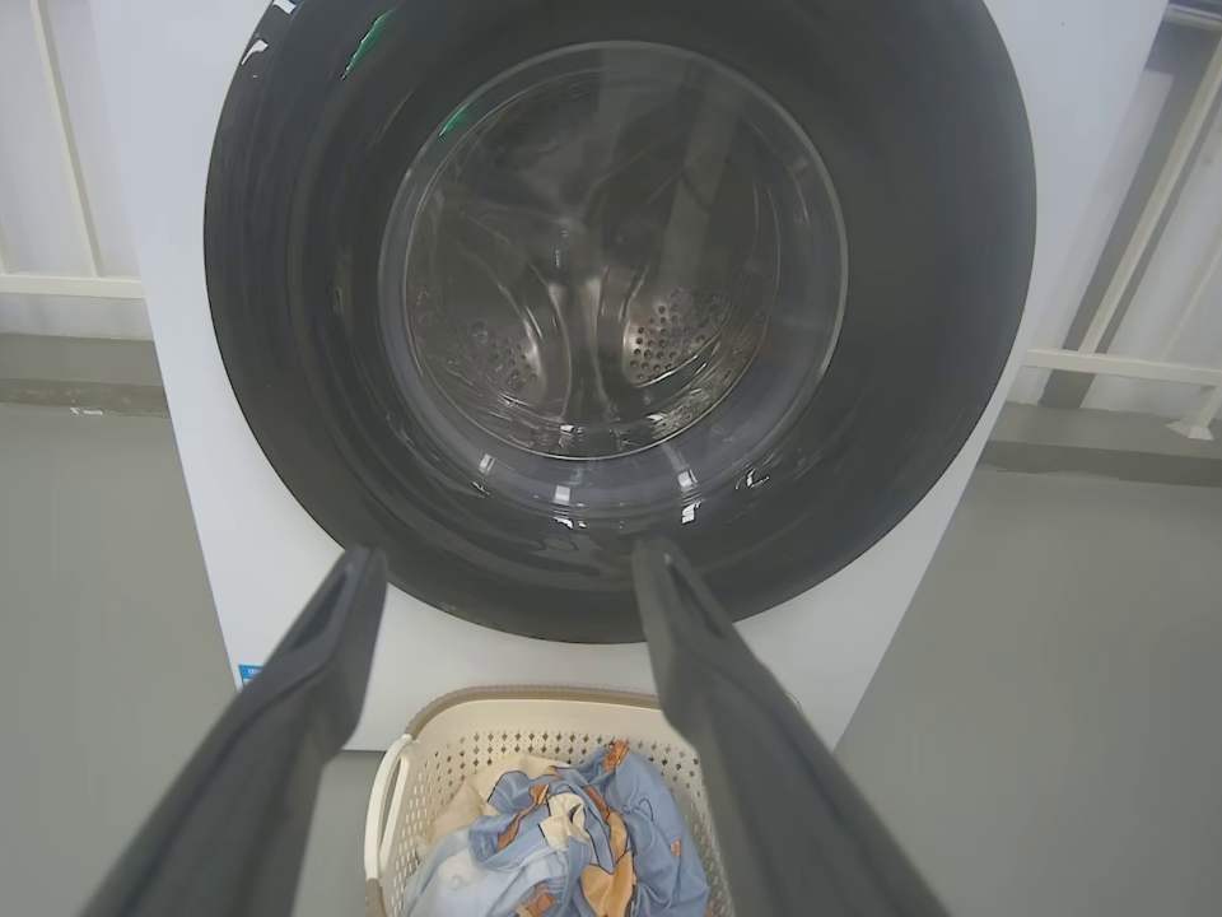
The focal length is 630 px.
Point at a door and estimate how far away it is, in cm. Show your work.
Position in the image: (936, 320)
Opposite edges: (213, 322), (1018, 322)
Span in pixels = 1018 - 213 = 805 px
Real span ~ 45.9 cm
Distance = focal length * real span / span in pixels = 630 * 45.9 / 805 = 35.9 cm
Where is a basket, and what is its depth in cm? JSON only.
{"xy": [428, 766], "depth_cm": 50.5}
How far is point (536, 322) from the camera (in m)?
0.439
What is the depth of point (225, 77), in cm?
33.0
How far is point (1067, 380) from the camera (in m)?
1.289
